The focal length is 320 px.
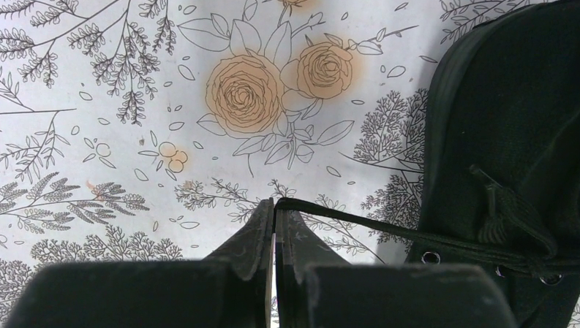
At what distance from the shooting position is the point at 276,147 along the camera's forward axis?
0.163 meters

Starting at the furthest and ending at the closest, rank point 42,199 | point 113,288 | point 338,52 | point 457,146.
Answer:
point 42,199 > point 338,52 > point 457,146 > point 113,288

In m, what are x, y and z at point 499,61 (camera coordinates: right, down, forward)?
(0.074, -0.036, 0.111)

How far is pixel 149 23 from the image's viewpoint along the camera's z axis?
0.149 meters

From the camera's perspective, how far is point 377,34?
0.145 metres

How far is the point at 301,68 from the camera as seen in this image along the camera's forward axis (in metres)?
0.151

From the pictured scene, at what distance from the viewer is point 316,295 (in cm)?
3.1

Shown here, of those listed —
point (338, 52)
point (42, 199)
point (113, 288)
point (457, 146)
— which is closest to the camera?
point (113, 288)

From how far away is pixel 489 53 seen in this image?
11.2cm

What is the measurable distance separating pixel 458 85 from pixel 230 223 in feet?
0.427

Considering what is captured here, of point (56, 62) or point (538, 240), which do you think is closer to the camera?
point (538, 240)

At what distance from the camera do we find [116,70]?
0.514 feet

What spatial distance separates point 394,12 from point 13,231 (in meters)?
0.249

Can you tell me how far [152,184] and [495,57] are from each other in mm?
169

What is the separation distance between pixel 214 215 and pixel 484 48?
14.7 centimetres

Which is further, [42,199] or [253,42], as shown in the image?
[42,199]

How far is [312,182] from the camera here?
0.550 ft

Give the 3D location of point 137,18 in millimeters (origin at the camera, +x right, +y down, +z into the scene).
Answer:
(-73, -70, 149)

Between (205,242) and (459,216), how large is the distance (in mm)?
133

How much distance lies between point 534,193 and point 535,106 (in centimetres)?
4.0

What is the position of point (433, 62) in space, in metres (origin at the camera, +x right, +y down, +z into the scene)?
(0.066, -0.047, 0.147)

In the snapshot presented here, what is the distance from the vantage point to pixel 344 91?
0.153m

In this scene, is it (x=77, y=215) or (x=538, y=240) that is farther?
(x=77, y=215)
